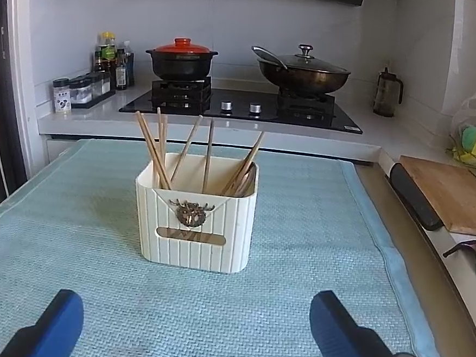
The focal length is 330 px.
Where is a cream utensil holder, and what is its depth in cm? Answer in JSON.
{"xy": [186, 227], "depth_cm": 43.7}
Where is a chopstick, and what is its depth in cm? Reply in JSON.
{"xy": [162, 175], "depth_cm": 49.8}
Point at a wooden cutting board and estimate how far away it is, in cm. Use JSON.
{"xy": [455, 193], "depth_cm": 52.3}
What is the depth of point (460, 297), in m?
0.391
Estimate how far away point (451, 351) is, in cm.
31.0
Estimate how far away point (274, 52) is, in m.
1.248
